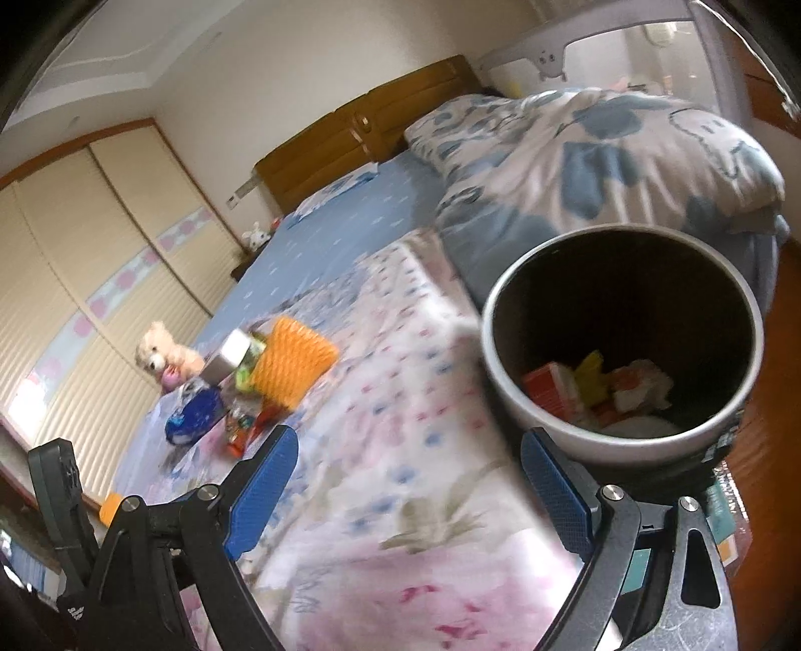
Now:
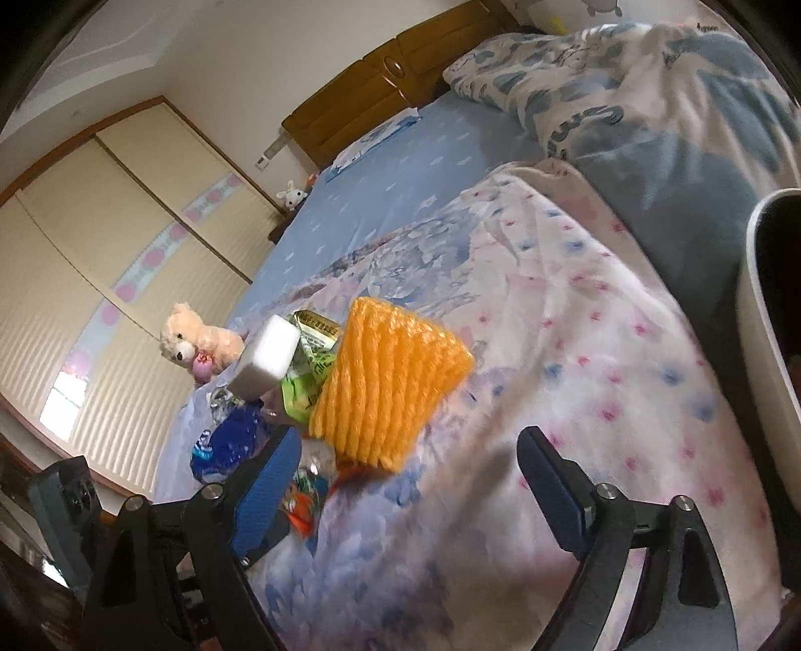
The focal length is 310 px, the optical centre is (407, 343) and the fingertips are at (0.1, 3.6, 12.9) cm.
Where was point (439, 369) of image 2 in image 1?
[319, 357]
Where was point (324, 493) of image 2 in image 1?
[252, 425]
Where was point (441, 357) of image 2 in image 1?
[322, 351]
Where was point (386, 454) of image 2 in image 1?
[285, 397]
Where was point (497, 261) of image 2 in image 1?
[369, 302]
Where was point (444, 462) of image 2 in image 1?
[316, 405]
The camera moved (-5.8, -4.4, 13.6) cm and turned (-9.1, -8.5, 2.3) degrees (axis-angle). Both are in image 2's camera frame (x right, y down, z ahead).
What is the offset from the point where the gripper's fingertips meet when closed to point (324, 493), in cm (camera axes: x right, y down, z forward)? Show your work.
Same point in image 1: (252, 425)
Lens distortion: large, but it has little effect on this depth
With the camera's turn undone = (252, 425) rotated by (9.1, 8.5, -2.3) degrees = (312, 375)
Disparity in y = 375 − 493 = -118 px
Pixels from centre = 375 − 343 = 32 px
Depth = (focal length × move down − pixels from centre × move ahead) / disparity = (310 × (-4.4) − 32 × 13.6) / (-118) = (-1364 − 435.2) / (-118) = -1799.2 / (-118) = 15.2 cm
Right of the camera ≈ -4.6 cm
Down from the camera ≈ 8.2 cm
Offset = (right, down, depth) − fingertips = (-4.6, 8.2, 15.2) − (0.1, 3.6, 12.9) = (-4.7, 4.6, 2.3) cm
Between the fingers? no
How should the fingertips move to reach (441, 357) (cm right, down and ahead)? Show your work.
Same point in image 1: (322, 351)
Lens distortion: too large to triangulate
Depth ≈ 13.8 cm
Right of the camera = (x − centre x) × depth / focal length = (441 − 407) × 13.8 / 310 = 1.5 cm
Down from the camera = (y − centre y) × depth / focal length = (357 − 343) × 13.8 / 310 = 0.6 cm
Offset = (right, down, depth) − fingertips = (1.5, 0.6, 13.8) − (0.1, 3.6, 12.9) = (1.4, -3.0, 0.9) cm
Between the fingers? no
